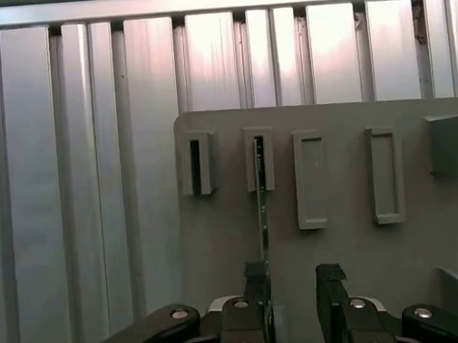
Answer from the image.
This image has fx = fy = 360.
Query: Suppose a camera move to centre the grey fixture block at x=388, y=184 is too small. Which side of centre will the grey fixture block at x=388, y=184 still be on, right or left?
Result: right
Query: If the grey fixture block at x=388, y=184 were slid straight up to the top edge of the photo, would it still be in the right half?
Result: yes
